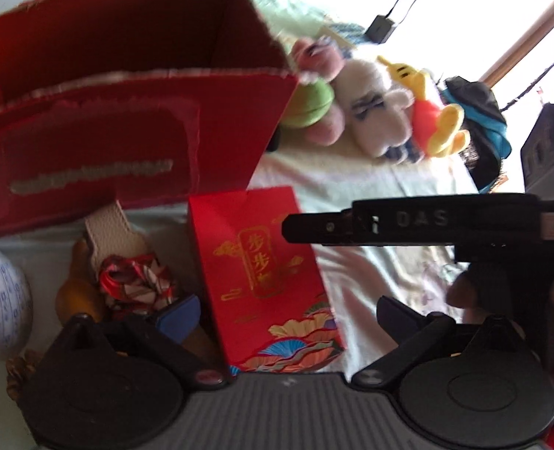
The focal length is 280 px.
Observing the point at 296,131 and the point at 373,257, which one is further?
the point at 296,131

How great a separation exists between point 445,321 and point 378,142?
26.4 centimetres

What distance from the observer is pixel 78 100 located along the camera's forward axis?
9.7 cm

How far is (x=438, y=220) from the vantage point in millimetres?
86

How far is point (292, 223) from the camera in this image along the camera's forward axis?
15.3cm

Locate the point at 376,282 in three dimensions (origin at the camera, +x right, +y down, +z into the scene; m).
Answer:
(0.095, 0.055, 0.247)

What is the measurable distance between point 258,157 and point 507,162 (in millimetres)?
1228

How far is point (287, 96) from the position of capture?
15.0 centimetres

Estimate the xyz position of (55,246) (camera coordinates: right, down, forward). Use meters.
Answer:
(-0.177, 0.016, 0.166)

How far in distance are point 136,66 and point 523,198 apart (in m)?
0.36

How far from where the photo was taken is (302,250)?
0.566 feet

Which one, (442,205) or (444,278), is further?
(444,278)

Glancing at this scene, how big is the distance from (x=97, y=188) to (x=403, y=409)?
208 millimetres

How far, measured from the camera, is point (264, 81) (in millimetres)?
134

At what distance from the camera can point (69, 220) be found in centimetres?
17.7

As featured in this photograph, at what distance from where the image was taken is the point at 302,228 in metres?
0.15

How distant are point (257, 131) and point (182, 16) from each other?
7.43 inches

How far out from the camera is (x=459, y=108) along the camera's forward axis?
0.904ft

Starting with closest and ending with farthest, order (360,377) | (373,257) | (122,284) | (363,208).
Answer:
(360,377) < (363,208) < (122,284) < (373,257)

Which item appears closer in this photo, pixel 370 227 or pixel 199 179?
pixel 370 227

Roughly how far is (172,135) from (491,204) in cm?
16.2

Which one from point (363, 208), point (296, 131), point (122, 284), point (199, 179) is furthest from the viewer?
point (296, 131)

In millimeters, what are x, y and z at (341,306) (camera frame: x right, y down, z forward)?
(55, 71, 227)
